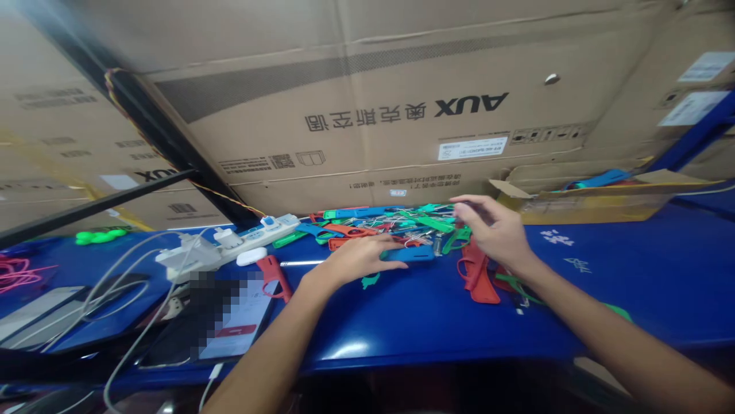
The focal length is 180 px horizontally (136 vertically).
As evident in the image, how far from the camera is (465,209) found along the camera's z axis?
24.6cm

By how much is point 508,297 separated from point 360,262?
0.239m

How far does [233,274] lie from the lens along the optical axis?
0.404m

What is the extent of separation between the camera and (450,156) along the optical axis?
0.423 meters

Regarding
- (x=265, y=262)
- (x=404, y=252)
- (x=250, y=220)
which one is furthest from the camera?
(x=250, y=220)

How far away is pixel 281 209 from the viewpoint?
541mm

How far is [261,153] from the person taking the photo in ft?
1.335

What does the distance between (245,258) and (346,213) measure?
260mm

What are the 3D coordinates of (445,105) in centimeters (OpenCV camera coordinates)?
(13.5, -25.2, 34.8)

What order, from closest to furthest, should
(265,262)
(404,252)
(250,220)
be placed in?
(404,252)
(265,262)
(250,220)

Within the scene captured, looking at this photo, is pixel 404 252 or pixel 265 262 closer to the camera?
pixel 404 252

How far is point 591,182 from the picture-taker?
0.433 m

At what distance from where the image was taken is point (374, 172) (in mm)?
454

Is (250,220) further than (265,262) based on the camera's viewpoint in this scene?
Yes

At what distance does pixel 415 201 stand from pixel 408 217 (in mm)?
83

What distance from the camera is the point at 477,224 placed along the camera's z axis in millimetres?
238

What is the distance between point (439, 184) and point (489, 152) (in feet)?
0.463

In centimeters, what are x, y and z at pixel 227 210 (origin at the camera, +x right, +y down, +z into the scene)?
(-39.5, 1.3, 49.8)

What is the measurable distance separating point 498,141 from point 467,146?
2.61 inches

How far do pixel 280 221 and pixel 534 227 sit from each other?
2.070 ft

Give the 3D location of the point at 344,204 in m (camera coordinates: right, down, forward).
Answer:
(-0.083, -0.010, 0.528)

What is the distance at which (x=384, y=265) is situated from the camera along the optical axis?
295 mm
